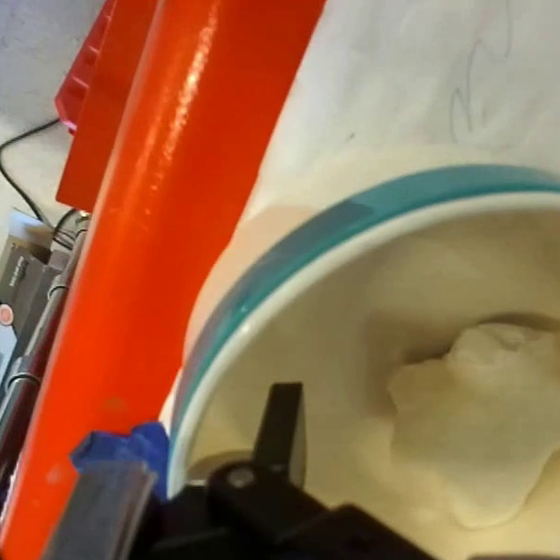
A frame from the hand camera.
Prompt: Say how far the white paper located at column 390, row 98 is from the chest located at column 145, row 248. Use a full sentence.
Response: A straight line from the white paper to the chest would be 2.8 in long.

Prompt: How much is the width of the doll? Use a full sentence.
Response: In reality, the doll is 2.3 in wide.

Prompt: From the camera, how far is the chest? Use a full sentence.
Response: The range from the camera to the chest is 6.9 in.

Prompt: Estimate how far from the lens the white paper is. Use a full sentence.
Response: Along the camera's viewing axis, the white paper is 6.4 in out.

